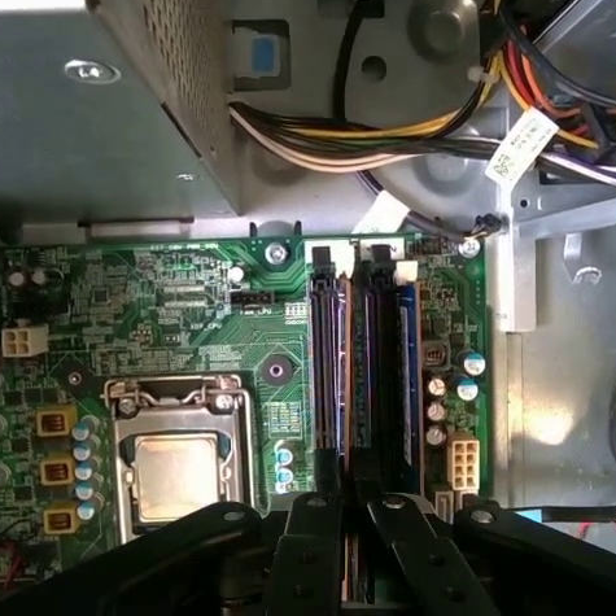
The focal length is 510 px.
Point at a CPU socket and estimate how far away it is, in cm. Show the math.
Pixel: (183, 440)
Endpoints: (115, 461), (252, 445)
Span in pixels = √((252 - 115)² + (461 - 445)²) = 138 px
True span ≈ 5.0 cm
Depth = focal length · true span / span in pixels = 510 · 5.0 / 138 = 18.5 cm
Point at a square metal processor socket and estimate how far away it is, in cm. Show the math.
Pixel: (178, 470)
Endpoints: (136, 479), (219, 475)
Span in pixels = √((219 - 136)² + (479 - 475)²) = 83 px
True span ≈ 3.1 cm
Depth = focal length · true span / span in pixels = 510 · 3.1 / 83 = 19.0 cm
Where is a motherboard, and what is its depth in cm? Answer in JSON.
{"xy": [86, 394], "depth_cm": 19.0}
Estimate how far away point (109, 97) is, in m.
0.069
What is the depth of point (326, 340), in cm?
16.9
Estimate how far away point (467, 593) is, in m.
0.078
